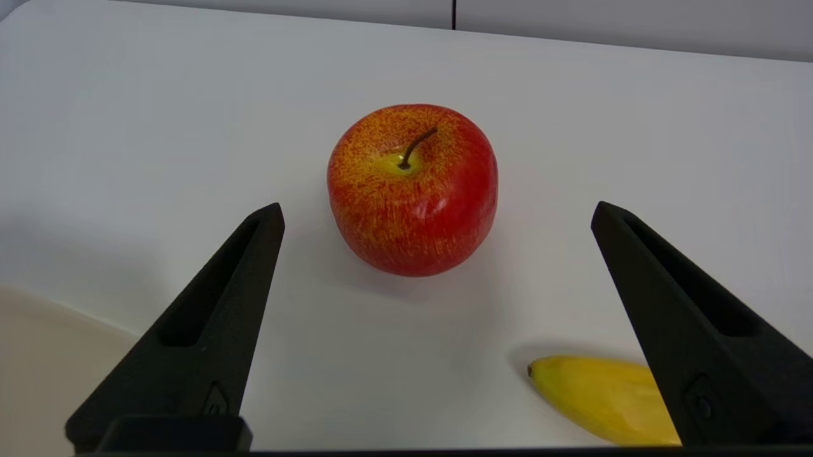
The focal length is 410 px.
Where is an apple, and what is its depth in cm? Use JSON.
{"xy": [413, 190], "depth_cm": 16.8}
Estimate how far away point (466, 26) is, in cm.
32.0
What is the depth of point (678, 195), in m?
0.239
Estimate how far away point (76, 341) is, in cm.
21.7
